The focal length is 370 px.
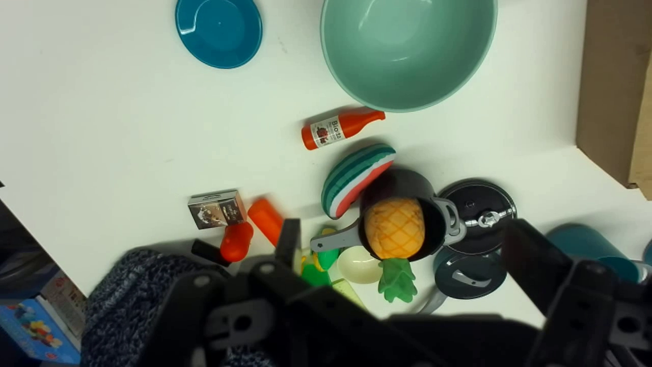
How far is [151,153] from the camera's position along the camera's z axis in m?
0.529

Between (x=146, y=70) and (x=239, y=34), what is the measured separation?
0.130m

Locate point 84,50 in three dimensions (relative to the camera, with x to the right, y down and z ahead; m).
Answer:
(-0.295, -0.163, 0.453)

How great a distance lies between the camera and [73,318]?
1.019 meters

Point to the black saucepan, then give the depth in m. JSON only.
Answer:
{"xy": [400, 183], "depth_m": 0.497}

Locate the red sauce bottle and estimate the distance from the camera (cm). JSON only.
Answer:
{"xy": [351, 125], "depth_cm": 47.6}

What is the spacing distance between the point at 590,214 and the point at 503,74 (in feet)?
0.935

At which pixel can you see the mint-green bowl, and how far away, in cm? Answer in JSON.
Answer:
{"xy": [407, 56], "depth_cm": 43.6}

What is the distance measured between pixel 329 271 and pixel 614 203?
452 mm

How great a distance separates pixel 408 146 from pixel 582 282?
42.3 centimetres

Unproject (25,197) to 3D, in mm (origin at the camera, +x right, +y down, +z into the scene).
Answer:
(-460, 18, 570)

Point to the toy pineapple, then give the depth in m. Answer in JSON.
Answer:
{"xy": [395, 228], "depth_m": 0.484}

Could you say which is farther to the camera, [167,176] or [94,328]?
[94,328]

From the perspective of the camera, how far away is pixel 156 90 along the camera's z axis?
0.479 meters

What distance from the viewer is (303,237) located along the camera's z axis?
1.994 ft

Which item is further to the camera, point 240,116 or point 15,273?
point 15,273

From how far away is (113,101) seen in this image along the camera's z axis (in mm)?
487

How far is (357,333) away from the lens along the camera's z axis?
82 millimetres

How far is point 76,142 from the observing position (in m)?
0.520

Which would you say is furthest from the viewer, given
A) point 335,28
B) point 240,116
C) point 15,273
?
point 15,273

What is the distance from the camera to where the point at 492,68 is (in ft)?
1.512
